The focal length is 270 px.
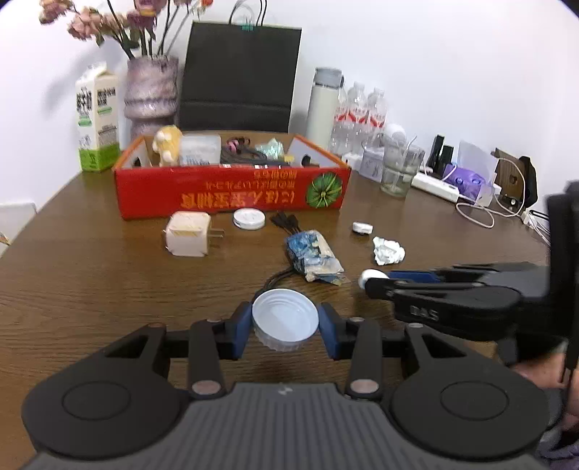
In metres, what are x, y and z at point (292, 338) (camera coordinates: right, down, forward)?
(0.003, 0.050, 0.133)

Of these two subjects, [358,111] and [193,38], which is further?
[358,111]

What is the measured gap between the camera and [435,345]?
0.265 feet

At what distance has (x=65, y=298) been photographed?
189 mm

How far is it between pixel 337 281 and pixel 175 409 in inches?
9.05

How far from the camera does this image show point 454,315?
127mm

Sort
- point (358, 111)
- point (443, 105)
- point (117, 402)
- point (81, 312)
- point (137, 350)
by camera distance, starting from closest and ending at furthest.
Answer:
1. point (117, 402)
2. point (137, 350)
3. point (81, 312)
4. point (358, 111)
5. point (443, 105)

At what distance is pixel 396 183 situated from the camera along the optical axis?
0.51 metres

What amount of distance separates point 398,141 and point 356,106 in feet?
0.54

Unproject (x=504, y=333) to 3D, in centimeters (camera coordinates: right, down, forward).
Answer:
(12.3, 5.2, 10.9)

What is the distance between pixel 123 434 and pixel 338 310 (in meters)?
0.22

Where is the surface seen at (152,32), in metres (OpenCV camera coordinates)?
(-0.271, -0.426, 0.374)

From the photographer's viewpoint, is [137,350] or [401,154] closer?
[137,350]

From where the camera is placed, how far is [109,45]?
0.45m

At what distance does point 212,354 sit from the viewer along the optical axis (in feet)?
0.25

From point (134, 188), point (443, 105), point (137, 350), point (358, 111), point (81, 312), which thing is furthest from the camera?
point (443, 105)

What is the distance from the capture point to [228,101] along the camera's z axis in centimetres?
53.2

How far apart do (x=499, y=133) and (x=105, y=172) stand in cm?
138.6

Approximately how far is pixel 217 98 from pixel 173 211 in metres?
0.34

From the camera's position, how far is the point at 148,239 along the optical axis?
11.27 inches

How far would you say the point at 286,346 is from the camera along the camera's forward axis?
133mm

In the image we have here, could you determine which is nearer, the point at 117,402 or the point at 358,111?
the point at 117,402

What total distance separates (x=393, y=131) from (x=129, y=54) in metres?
0.72
